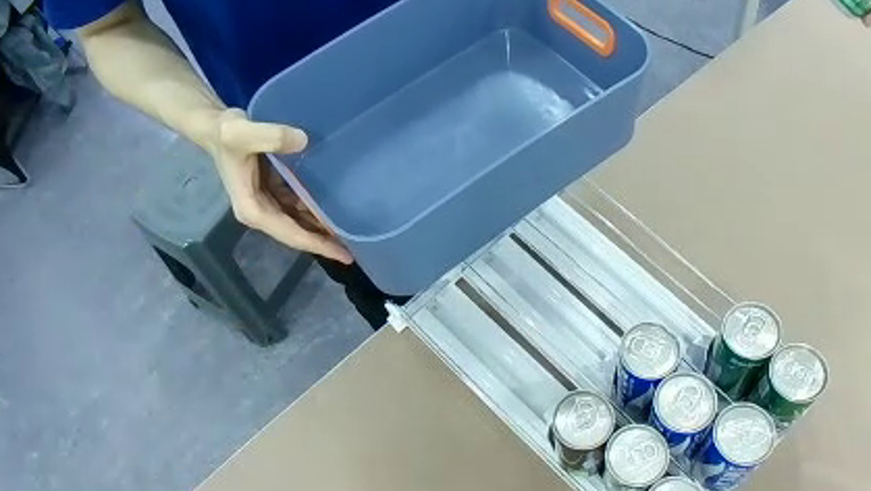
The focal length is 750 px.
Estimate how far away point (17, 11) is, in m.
1.717
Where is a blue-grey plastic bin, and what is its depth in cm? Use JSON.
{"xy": [470, 100], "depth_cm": 64.1}
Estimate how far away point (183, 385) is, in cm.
172.3
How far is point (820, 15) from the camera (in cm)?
92.6
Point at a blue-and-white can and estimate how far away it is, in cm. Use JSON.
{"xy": [743, 435], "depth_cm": 57.9}
